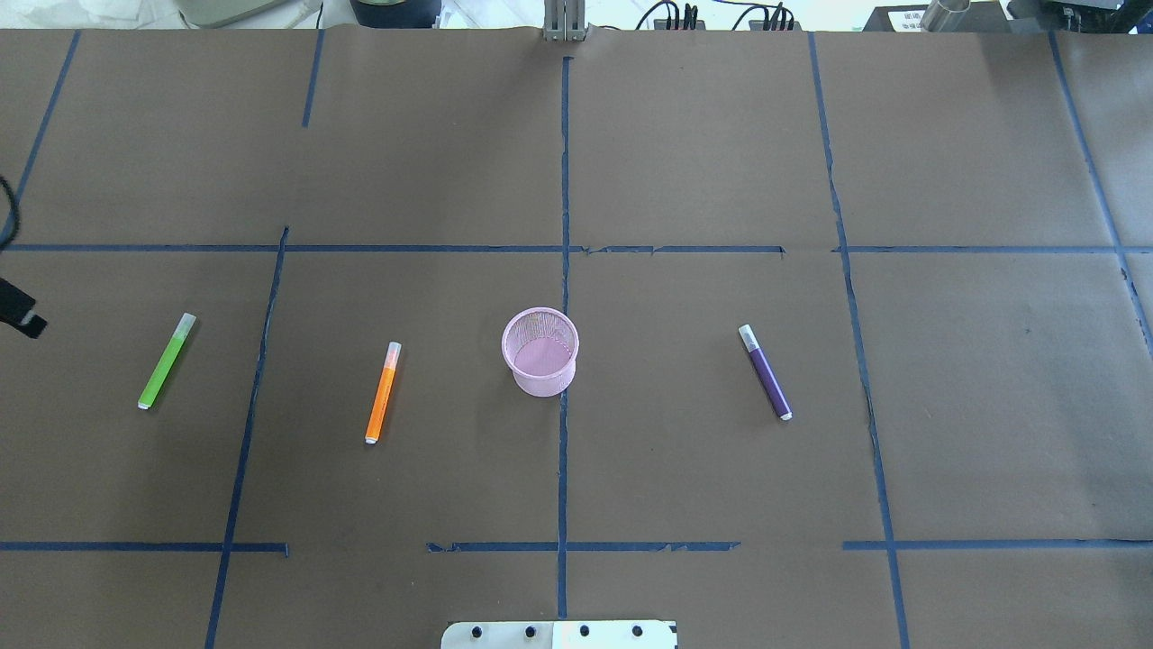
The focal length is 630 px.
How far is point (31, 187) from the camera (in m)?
0.924
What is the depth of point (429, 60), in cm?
101.8
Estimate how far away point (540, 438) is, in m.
0.798
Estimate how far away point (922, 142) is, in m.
0.973
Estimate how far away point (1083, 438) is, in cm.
81.3
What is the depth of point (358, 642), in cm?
71.5
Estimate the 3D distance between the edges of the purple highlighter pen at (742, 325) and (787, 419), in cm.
13.7
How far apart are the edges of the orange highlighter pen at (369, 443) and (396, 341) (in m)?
0.136
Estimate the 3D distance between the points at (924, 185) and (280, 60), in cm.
102.3
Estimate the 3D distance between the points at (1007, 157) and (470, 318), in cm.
84.4
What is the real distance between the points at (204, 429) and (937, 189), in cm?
107.1
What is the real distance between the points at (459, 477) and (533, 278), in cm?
28.6
